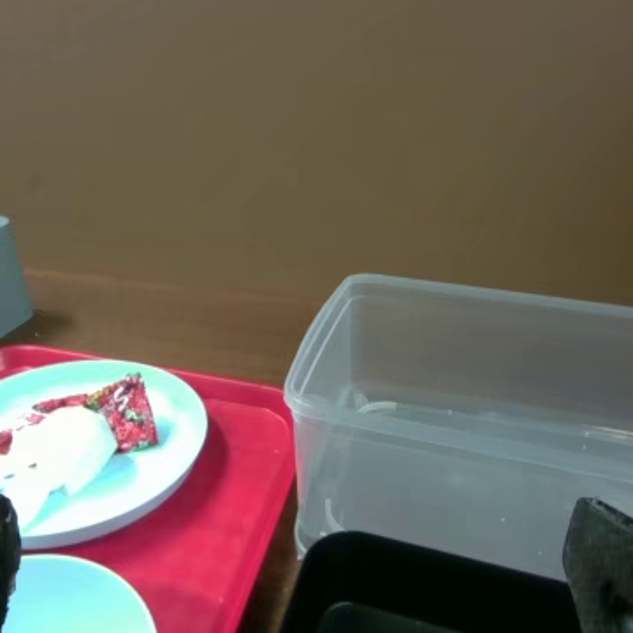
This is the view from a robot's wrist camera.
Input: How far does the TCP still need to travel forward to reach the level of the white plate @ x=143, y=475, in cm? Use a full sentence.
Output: The remaining forward travel before the fingers are even with the white plate @ x=143, y=475 is 21.6 cm.
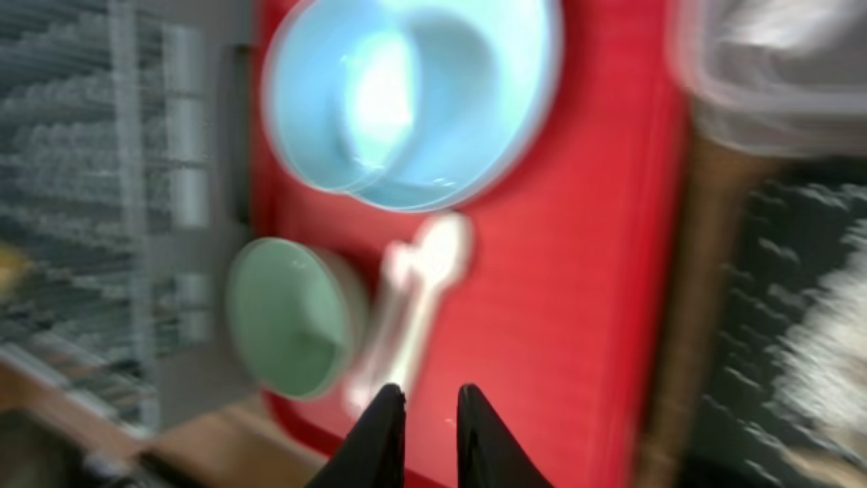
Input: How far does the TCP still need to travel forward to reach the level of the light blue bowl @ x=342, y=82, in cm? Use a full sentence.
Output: The remaining forward travel before the fingers are even with the light blue bowl @ x=342, y=82 is 26.5 cm.
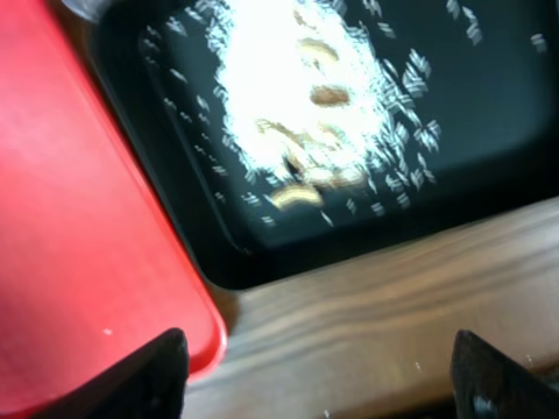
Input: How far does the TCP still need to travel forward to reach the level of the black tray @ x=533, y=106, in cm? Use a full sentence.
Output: The remaining forward travel before the fingers are even with the black tray @ x=533, y=106 is 16.9 cm.
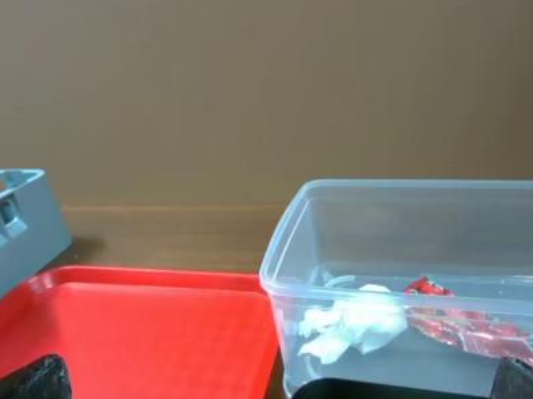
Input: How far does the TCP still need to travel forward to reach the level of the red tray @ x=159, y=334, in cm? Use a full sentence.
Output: The remaining forward travel before the fingers are even with the red tray is 24.3 cm.
